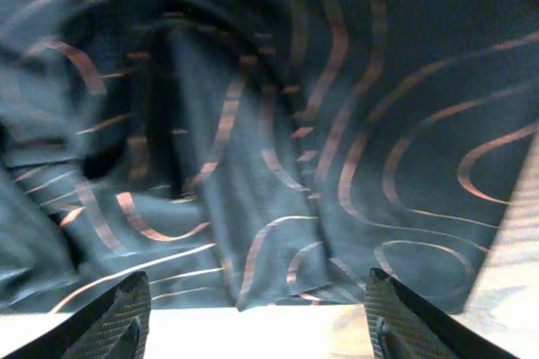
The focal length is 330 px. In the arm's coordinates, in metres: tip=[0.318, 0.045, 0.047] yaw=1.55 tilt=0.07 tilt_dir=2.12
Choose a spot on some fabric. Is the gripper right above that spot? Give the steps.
Fabric: pixel (253, 149)
Spot straight below the gripper: (248, 203)
Offset right in the image ≈ 0.002 m
Offset up in the image ≈ 0.027 m
Image right, in the arm's axes = (cos(yaw), sin(yaw)) = (cos(1.55), sin(1.55)) = (0.021, 1.000)
Image up, in the arm's axes = (-sin(yaw), cos(yaw)) = (-1.000, 0.021)
Move = offset right × image right + offset up × image up = 0.002 × (0.021, 1.000) + 0.027 × (-1.000, 0.021) = (-0.027, 0.003) m
New position = tip + move = (0.318, 0.045) + (-0.027, 0.003) = (0.291, 0.048) m
Length of the move = √((-0.027)² + 0.003²) = 0.027 m
Lined up (within 0.02 m)? 0.027 ≥ 0.02, so no
